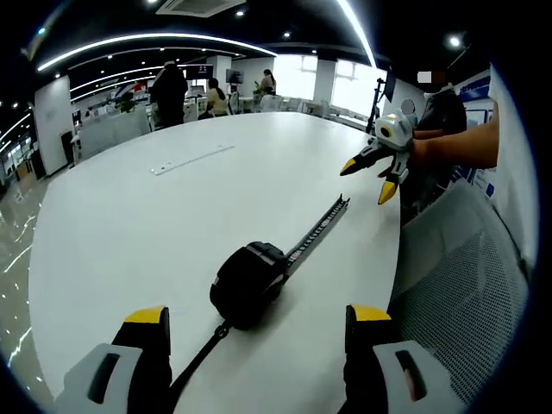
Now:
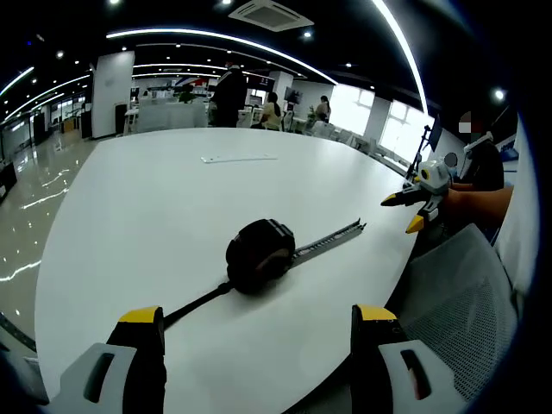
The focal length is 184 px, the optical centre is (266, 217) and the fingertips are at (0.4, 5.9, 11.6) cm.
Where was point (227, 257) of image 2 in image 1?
[213, 303]
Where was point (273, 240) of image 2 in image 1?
[263, 270]
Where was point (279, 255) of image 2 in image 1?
[274, 283]
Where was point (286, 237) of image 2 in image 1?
[277, 263]
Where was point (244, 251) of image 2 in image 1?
[232, 293]
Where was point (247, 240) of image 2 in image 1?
[231, 279]
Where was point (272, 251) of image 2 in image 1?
[267, 285]
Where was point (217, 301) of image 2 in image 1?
[219, 347]
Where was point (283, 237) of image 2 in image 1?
[273, 265]
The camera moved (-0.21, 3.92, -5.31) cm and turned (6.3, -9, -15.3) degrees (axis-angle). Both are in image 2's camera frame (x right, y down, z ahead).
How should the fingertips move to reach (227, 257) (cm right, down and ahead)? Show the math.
In image 1: (213, 303)
Lens distortion: too large to triangulate
Depth by eye ≈ 20.9 cm
Right of the camera ≈ -4.6 cm
Down from the camera ≈ 4.7 cm
From the fingertips = (right, down, depth) - fingertips = (-4.6, 4.7, 20.9) - (0.4, 5.9, 11.6) = (-5.0, -1.2, 9.3) cm
Between the fingers? no
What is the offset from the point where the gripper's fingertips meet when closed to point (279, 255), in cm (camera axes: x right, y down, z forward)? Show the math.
In image 1: (274, 283)
Lens distortion: small
Corrected for the turn = (274, 283) rotated by (-6.3, 9, 15.3) degrees = (282, 311)
Parallax in y = 311 - 255 = 56 px
Pixels from centre = 311 - 217 = 94 px
Depth = (focal length · move down - pixels from centre · move ahead) / parallax = (184 · 3.92 - 94 · (-5.31)) / 56 = (721.28 - (-499.14)) / 56 = 1220.42 / 56 = 21.8 cm
Right of the camera = (x - centre x) · depth / focal length = (279 - 266) · 21.8 / 184 = 1.5 cm
Down from the camera = (y - centre y) · depth / focal length = (255 - 217) · 21.8 / 184 = 4.5 cm
From the fingertips = (right, down, depth) - fingertips = (1.5, 4.5, 21.8) - (0.4, 5.9, 11.6) = (1.1, -1.4, 10.2) cm
Between the fingers? no
